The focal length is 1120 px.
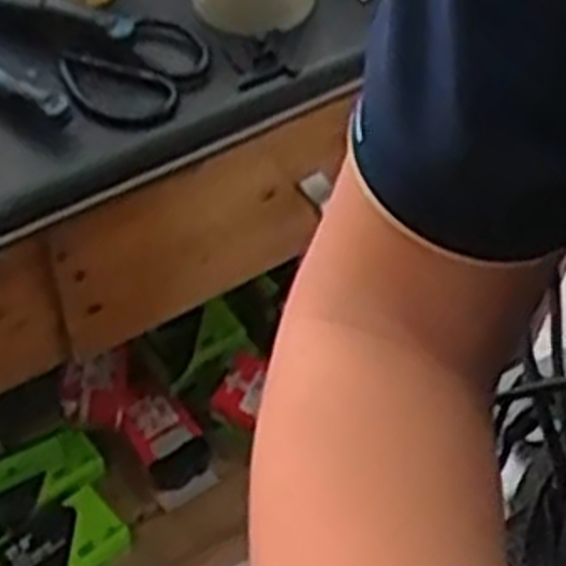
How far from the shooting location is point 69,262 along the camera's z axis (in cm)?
73.0

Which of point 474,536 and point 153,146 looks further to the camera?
point 153,146

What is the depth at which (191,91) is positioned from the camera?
69.4cm

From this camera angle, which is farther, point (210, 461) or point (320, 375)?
point (210, 461)

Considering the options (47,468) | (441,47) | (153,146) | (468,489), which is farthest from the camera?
(47,468)

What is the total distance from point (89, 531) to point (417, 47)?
104.0 cm

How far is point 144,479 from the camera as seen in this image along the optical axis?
1.40 metres

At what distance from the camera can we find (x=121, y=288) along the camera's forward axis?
785mm

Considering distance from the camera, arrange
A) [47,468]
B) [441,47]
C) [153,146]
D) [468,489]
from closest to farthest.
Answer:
[441,47] → [468,489] → [153,146] → [47,468]

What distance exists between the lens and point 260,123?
0.71 metres

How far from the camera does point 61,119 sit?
659mm

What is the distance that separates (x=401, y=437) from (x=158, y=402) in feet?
3.50

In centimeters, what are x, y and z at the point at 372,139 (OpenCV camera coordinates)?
(2.7, -4.4, 34.2)

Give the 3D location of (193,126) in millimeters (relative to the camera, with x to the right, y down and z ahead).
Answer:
(-55, -95, 684)

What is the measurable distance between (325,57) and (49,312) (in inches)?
9.97

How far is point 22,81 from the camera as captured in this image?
667mm

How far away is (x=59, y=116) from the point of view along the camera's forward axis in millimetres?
658

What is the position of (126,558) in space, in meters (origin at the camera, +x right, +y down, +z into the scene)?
(-0.178, 0.312, 1.277)

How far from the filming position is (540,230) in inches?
12.78

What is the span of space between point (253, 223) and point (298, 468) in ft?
1.62

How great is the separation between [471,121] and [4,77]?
43.5 centimetres

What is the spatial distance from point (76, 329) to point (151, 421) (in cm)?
61.3
